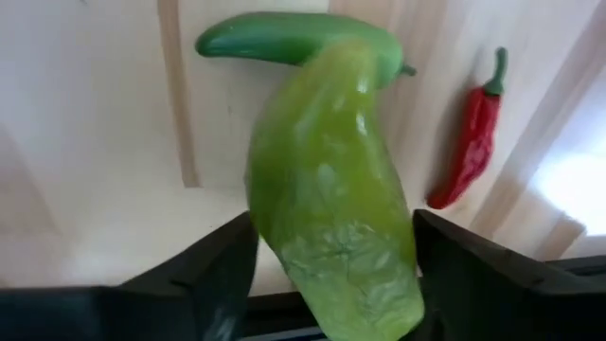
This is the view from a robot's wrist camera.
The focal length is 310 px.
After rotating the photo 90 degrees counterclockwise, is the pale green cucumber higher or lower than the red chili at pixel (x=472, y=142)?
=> lower
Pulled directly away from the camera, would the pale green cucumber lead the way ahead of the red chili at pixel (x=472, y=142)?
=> no
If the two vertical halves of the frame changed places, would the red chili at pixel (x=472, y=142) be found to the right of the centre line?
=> no
